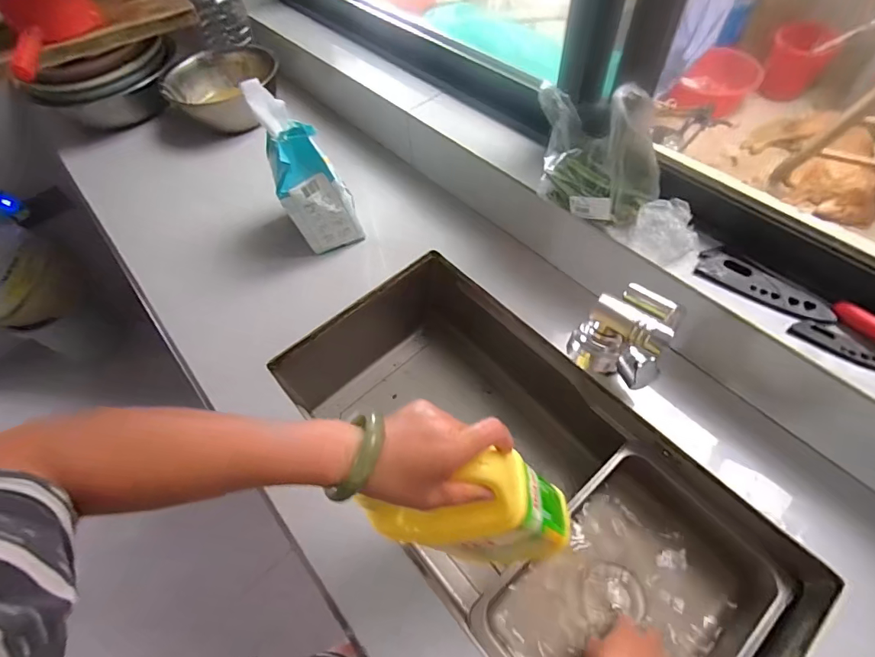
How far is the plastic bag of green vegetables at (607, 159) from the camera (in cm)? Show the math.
Opposite edges: (621, 85), (621, 225)
True size ~ 18.8 cm
Size in pixels = 225 - 85 = 140 px
Focal length ~ 430 px
Distance = focal length * true size / size in pixels = 430 * 18.8 / 140 = 57.7 cm
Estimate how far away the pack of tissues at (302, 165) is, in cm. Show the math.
Opposite edges: (247, 79), (342, 246)
True size ~ 30.9 cm
Size in pixels = sqrt((342 - 247)**2 + (246 - 79)**2) = 192 px
Distance = focal length * true size / size in pixels = 430 * 30.9 / 192 = 69.2 cm
